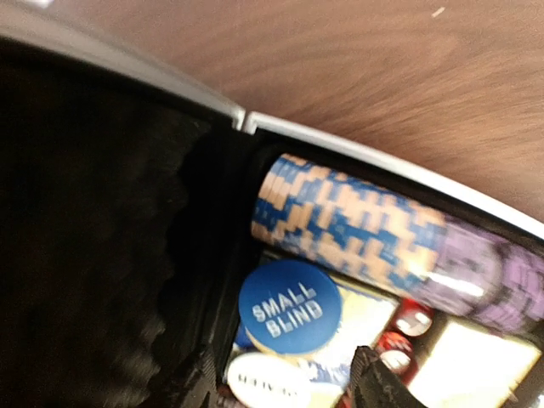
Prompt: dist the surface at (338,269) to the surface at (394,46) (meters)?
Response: Approximately 0.116 m.

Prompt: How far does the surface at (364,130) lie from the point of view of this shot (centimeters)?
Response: 13.6 cm.

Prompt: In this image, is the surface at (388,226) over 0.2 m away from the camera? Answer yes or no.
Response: No.

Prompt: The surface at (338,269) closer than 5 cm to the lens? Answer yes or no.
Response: No.

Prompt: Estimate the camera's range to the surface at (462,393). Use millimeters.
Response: 112 mm from the camera.

